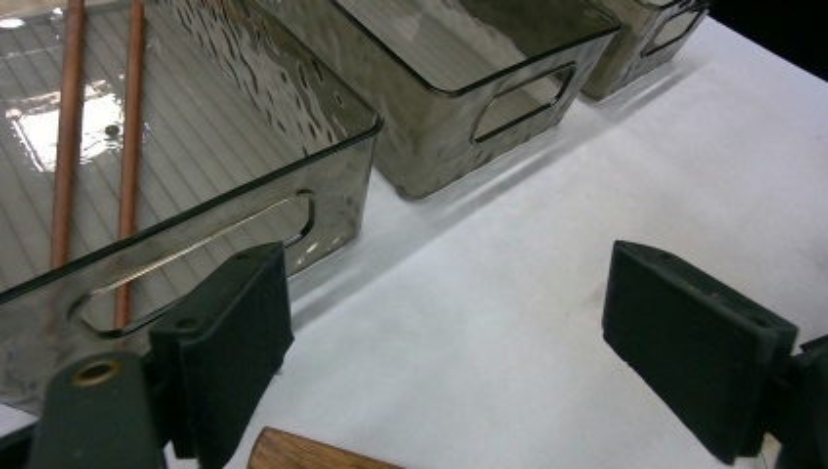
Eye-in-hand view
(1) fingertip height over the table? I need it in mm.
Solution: approx. 92 mm
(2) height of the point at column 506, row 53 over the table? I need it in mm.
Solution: approx. 16 mm
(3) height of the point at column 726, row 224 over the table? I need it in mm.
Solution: approx. 0 mm
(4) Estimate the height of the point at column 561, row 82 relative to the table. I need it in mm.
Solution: approx. 47 mm
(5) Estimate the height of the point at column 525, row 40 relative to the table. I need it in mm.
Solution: approx. 33 mm
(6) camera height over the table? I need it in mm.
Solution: approx. 187 mm
